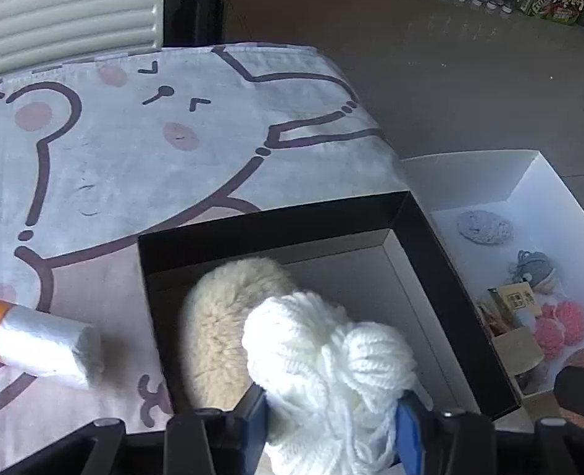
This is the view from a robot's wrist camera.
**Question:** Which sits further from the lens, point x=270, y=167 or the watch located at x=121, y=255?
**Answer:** Not in frame.

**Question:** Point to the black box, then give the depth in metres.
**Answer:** x=431, y=255, 0.32 meters

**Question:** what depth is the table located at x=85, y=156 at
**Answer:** 0.40 meters.

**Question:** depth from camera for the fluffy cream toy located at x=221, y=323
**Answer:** 0.25 meters.

